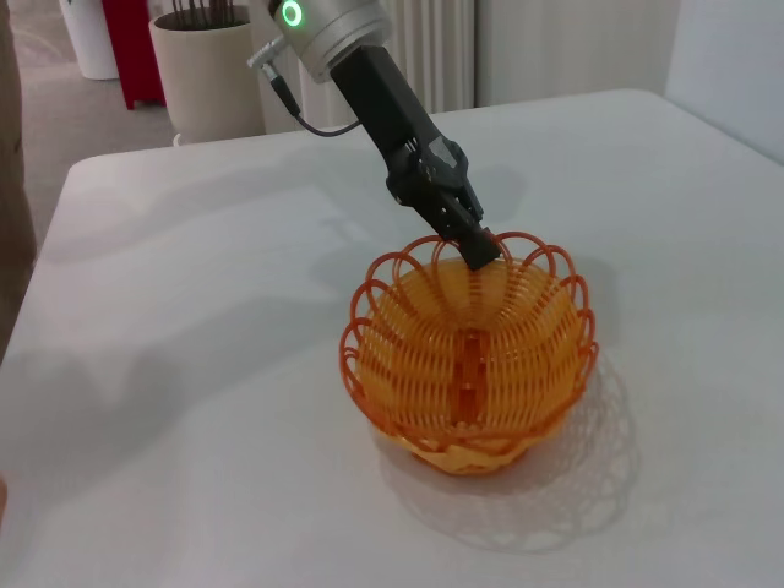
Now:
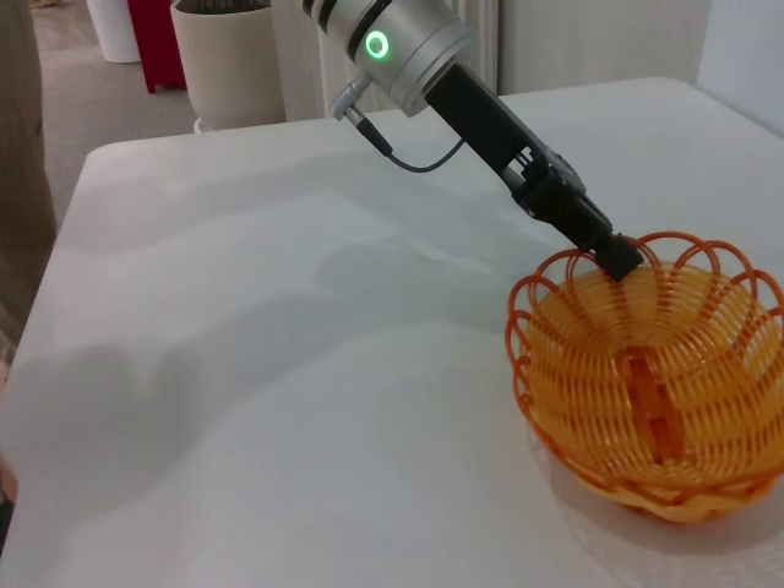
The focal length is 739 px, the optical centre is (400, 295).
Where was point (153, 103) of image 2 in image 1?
[132, 120]
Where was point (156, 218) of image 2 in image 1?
[137, 226]
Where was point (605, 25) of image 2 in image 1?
[577, 37]
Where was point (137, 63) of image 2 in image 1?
[116, 79]
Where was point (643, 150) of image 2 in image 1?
[613, 155]
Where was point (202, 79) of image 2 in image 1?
[182, 94]
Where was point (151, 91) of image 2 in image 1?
[129, 107]
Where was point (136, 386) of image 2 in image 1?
[120, 387]
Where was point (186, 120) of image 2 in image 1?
[166, 136]
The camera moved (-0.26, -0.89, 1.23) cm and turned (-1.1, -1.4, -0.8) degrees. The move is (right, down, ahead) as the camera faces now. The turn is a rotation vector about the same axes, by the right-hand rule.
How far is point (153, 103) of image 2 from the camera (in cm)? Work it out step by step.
Same point in image 1: (132, 120)
Lens distortion: small
With the camera's turn undone = (132, 120) rotated by (1.1, 1.4, 0.8) degrees = (154, 103)
Disparity in x = 154 - 153 = 1 px, too small to triangulate
Depth: about 226.5 cm
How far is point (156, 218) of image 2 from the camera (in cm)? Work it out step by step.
Same point in image 1: (137, 226)
Lens distortion: small
With the camera's turn undone = (137, 226) rotated by (1.1, 1.4, 0.8) degrees = (158, 209)
Disparity in y = 209 - 218 = -9 px, too small to triangulate
Depth: about 56.4 cm
